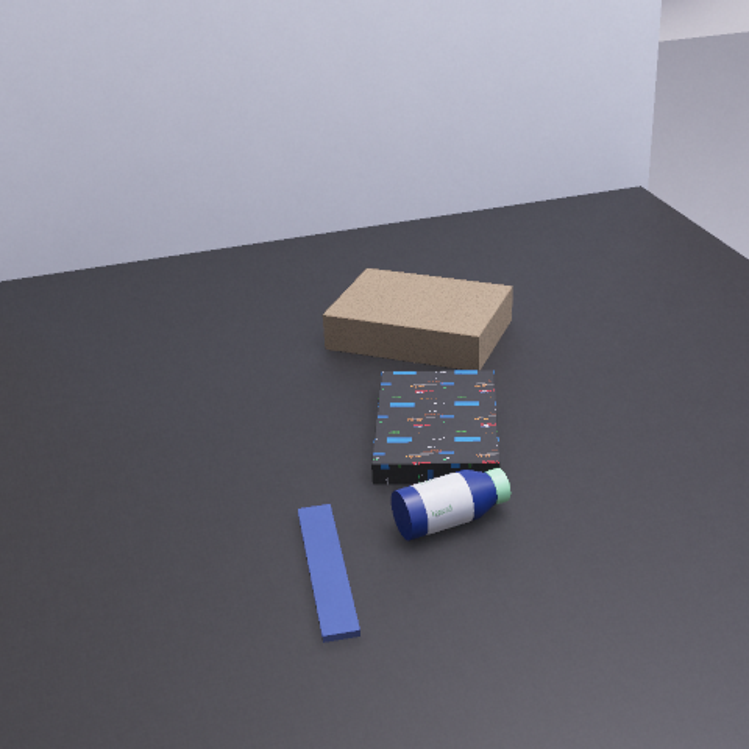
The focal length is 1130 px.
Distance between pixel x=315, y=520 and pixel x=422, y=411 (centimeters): 17.6 cm
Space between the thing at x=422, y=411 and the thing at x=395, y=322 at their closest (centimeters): 3.7 cm
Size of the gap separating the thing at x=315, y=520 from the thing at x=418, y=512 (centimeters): 5.0 cm
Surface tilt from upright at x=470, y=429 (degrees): 90 degrees
